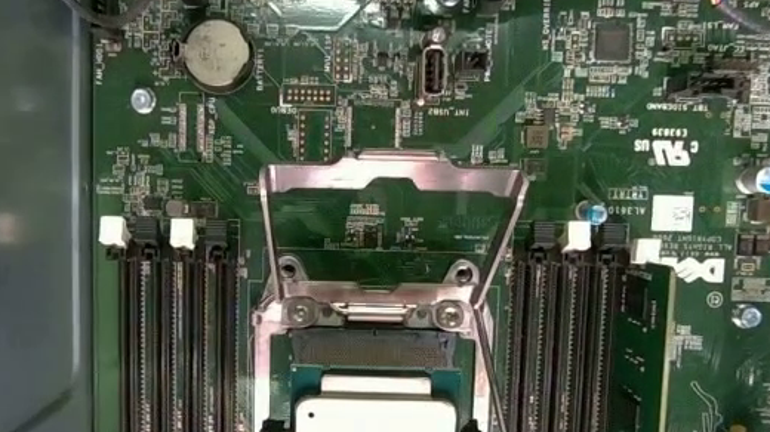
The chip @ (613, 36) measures 0.5 in across.
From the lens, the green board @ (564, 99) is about 7.2 in away.
